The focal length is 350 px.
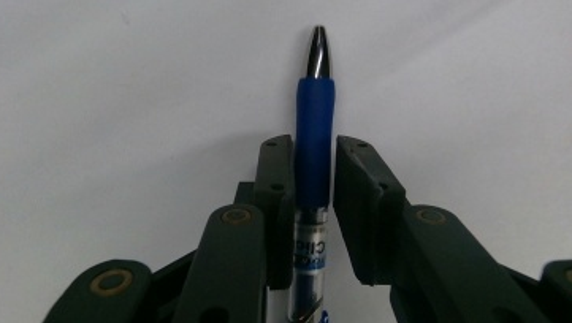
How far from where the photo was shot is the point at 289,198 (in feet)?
0.24

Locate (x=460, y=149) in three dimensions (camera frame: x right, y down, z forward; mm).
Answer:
(60, -4, 118)

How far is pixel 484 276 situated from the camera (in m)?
0.06

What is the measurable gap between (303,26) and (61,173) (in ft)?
0.29

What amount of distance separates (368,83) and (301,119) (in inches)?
1.30

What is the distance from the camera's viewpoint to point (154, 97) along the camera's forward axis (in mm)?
106

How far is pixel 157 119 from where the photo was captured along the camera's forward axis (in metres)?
0.11

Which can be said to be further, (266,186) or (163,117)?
(163,117)

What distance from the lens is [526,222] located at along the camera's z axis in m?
0.12

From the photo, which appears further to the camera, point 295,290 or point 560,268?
point 295,290

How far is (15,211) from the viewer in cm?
10.5

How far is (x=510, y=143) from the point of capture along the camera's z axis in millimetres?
120

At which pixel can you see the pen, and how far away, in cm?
(314, 130), 9.2 cm

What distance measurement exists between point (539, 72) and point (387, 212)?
92mm

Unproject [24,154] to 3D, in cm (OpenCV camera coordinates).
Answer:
(-7.9, -0.2, 10.3)

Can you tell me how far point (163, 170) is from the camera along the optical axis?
10.8cm

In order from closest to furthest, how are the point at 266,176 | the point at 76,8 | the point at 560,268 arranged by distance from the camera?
the point at 560,268 → the point at 266,176 → the point at 76,8

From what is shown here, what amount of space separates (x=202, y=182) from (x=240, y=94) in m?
0.03
